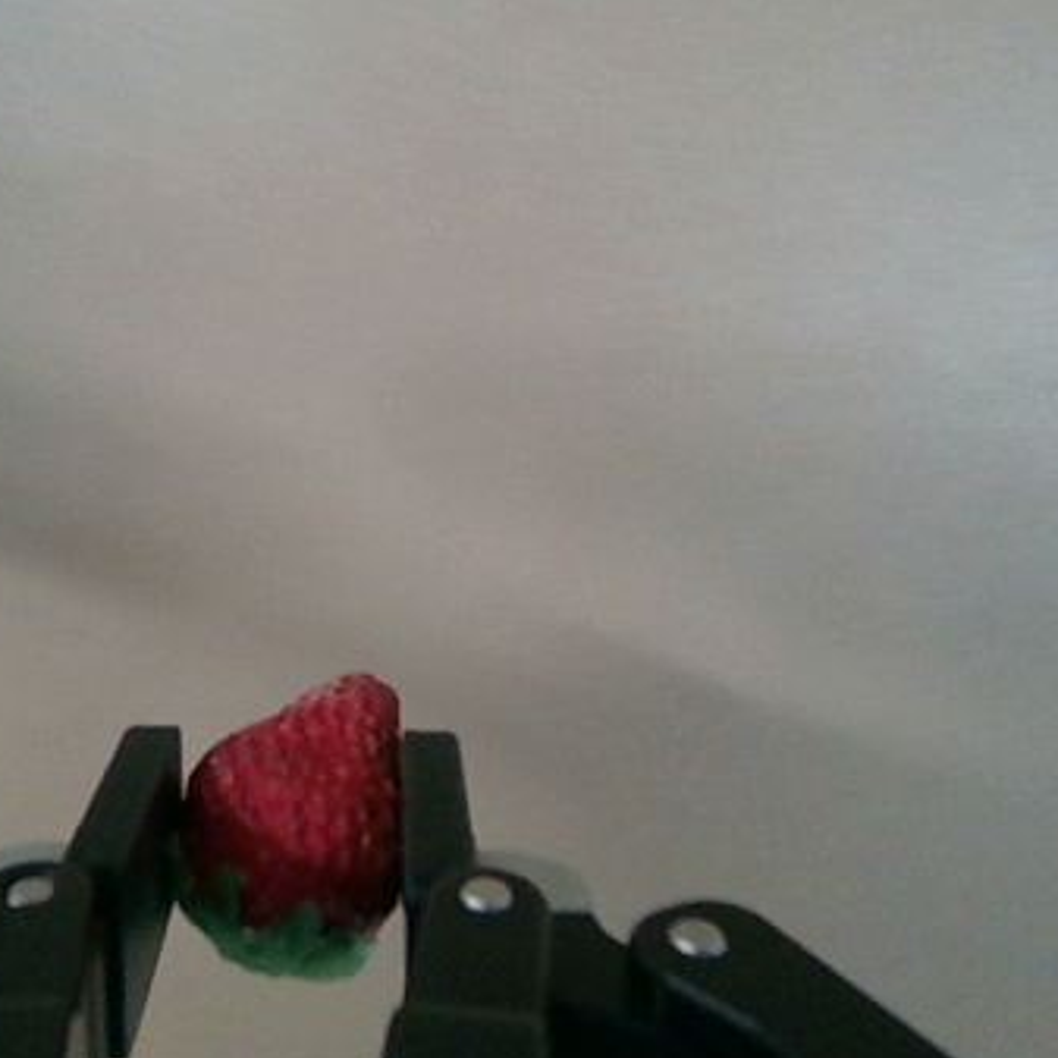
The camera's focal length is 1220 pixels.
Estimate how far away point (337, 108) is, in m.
0.24
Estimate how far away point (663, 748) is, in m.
0.26
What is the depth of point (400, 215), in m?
0.24
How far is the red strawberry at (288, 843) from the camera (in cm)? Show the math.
Real span ≈ 3.1 cm
Edge pixels: (288, 707), (288, 974)
Apparent span = 974 − 707 = 267 px
Depth = focal length × real span ÷ apparent span = 1220 × 3.1 ÷ 267 = 14.2 cm
